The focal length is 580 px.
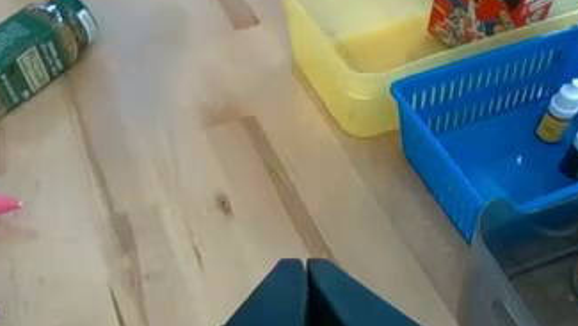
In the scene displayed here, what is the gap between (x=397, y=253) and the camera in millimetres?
353

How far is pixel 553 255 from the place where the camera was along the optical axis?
34.7 cm

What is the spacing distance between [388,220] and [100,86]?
0.806ft

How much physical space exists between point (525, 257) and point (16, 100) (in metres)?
0.371

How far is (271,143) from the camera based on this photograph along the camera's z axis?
411 mm

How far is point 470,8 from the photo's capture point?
43.6cm

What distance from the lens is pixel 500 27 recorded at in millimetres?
423

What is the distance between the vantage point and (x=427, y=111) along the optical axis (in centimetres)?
38.8

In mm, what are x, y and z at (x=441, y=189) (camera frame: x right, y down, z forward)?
(92, 16, 354)

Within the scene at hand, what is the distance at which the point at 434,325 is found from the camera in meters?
0.324

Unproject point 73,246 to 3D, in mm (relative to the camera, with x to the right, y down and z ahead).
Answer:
(-136, 53, 358)

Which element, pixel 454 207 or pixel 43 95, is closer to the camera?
pixel 454 207

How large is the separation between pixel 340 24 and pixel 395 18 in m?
0.050

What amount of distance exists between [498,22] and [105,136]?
29.2 cm

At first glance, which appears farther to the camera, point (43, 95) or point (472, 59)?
point (43, 95)

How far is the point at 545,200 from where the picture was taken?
12.03 inches

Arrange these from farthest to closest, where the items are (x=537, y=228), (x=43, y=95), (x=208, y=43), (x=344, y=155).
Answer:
1. (x=208, y=43)
2. (x=43, y=95)
3. (x=344, y=155)
4. (x=537, y=228)

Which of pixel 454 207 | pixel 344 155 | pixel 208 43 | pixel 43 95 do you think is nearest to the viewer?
pixel 454 207

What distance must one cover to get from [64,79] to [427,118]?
281 mm

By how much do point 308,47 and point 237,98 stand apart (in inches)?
2.62

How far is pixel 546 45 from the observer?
0.394 m

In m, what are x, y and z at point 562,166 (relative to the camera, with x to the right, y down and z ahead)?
(0.180, 0.003, 0.390)

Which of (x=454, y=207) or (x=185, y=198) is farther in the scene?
(x=185, y=198)
